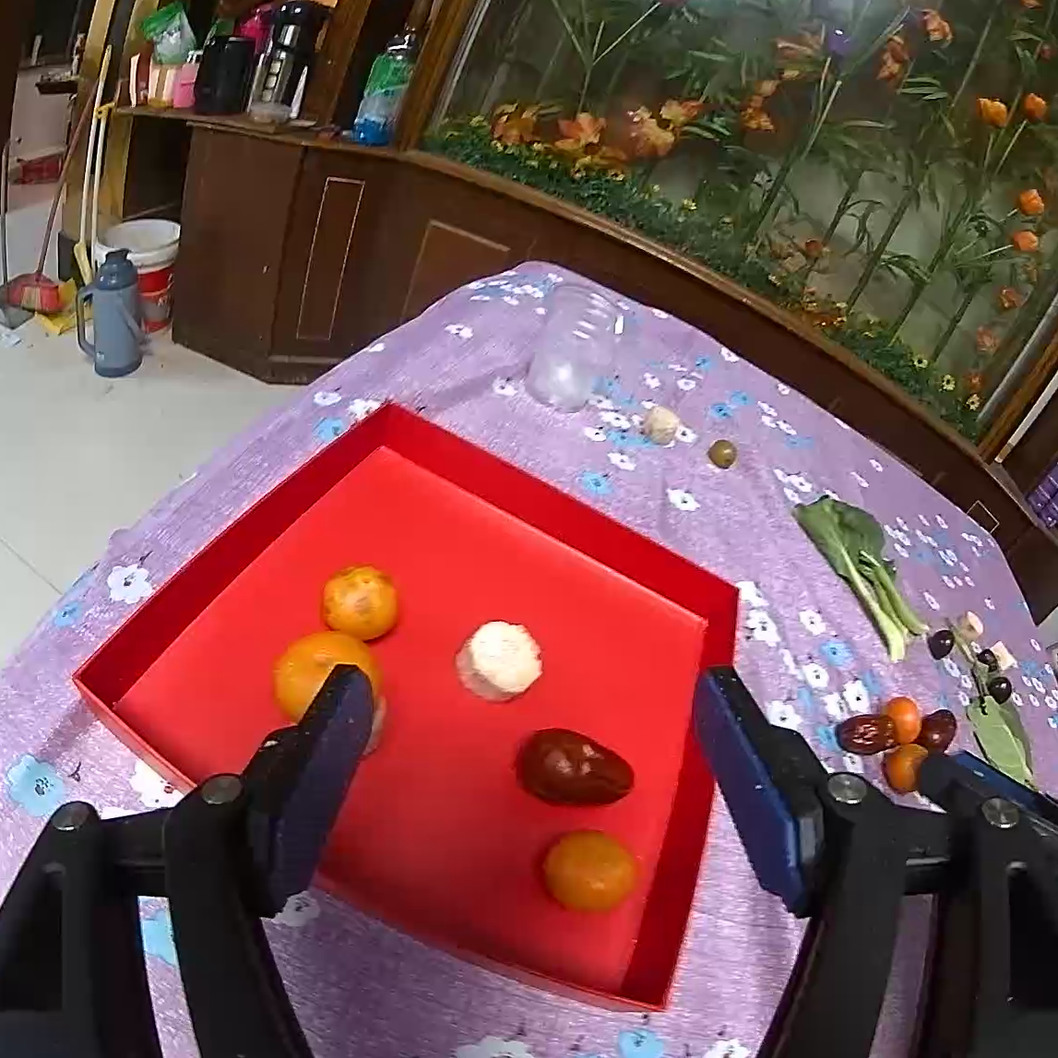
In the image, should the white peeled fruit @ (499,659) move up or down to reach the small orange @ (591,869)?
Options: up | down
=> down
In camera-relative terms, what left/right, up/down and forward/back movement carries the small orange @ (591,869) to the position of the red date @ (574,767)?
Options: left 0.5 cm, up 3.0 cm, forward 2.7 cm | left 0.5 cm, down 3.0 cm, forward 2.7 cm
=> left 0.5 cm, up 3.0 cm, forward 2.7 cm
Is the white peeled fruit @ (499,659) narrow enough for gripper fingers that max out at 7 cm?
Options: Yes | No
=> Yes
